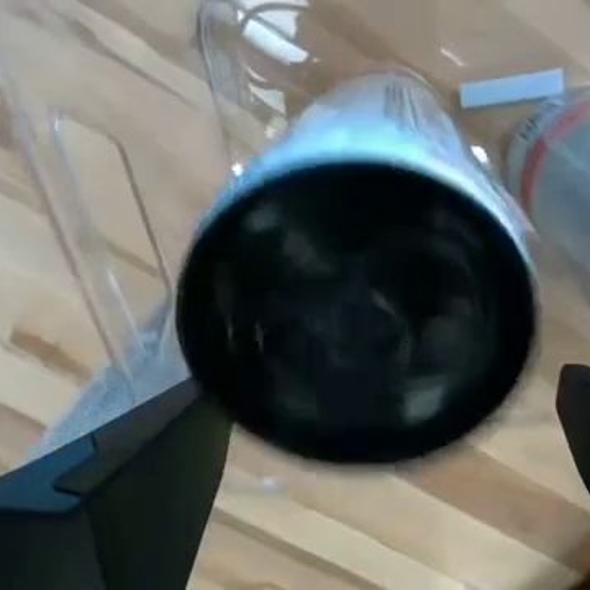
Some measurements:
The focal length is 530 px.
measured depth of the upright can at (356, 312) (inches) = 3
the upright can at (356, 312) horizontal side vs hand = left
